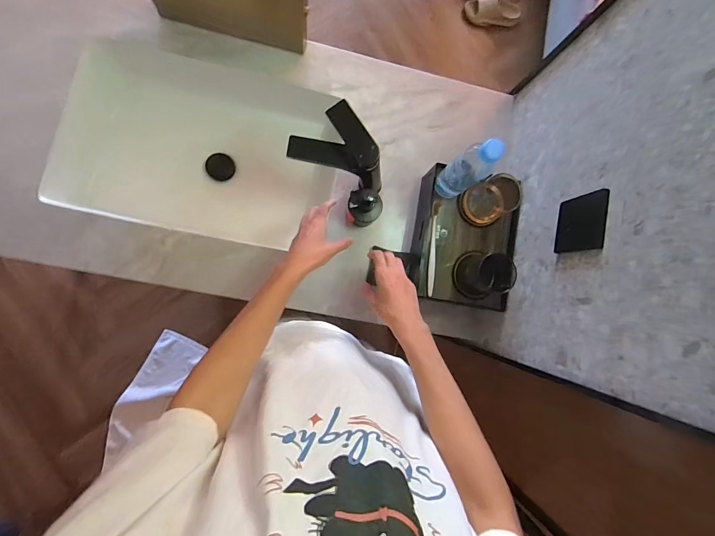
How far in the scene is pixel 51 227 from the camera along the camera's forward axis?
2.243 feet

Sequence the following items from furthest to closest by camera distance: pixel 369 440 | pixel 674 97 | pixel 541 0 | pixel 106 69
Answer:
pixel 541 0 → pixel 106 69 → pixel 674 97 → pixel 369 440

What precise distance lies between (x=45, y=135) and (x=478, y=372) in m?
0.96

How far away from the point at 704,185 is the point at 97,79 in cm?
99.6

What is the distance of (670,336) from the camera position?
0.37m

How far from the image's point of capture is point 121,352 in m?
1.58

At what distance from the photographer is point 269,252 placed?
2.363ft

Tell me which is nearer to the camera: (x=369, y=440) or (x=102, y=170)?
(x=369, y=440)

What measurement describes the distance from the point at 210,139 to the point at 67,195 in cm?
30.7

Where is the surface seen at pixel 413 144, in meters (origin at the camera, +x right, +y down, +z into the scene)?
(0.125, -0.275, 0.778)

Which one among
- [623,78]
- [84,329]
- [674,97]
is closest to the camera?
[674,97]

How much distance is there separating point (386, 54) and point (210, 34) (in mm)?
1256

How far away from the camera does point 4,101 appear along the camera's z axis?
670 mm

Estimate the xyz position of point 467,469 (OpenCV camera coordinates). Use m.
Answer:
(0.130, 0.236, 0.426)

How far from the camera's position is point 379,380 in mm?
533

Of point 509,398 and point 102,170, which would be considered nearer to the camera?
point 509,398

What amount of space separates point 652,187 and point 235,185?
79.1cm

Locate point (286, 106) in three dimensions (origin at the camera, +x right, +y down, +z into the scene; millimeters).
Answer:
(-159, -368, 796)

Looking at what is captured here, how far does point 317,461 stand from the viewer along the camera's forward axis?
334mm

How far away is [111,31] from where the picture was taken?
0.69 m

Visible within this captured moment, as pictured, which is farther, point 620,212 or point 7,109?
point 7,109

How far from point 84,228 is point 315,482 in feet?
2.21

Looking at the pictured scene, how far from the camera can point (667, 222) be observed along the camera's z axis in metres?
0.40
